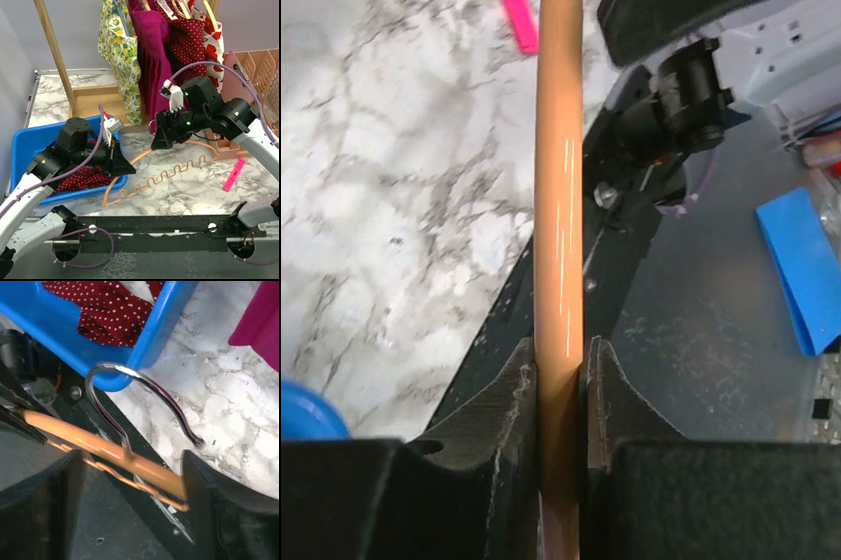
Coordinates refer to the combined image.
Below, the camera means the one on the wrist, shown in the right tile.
Compare the point at [349, 266] with the point at [511, 391]: which one is closer to the camera?
The point at [511, 391], by the look of it.
Ranking the point at [655, 139] and the point at [759, 222] by distance from the camera, which comes out farther?
It would be the point at [759, 222].
the point at [427, 383] or the point at [587, 358] nearer to camera
The point at [587, 358], I think.
Where along the depth axis is the point at [789, 54], counting from the camera? Report lengths in inches.
Approximately 15.3 in.
If I drew a straight line from the point at [349, 266] to the point at [511, 391], how long would it be? Report lengths in inches.
Estimated: 11.9 in.
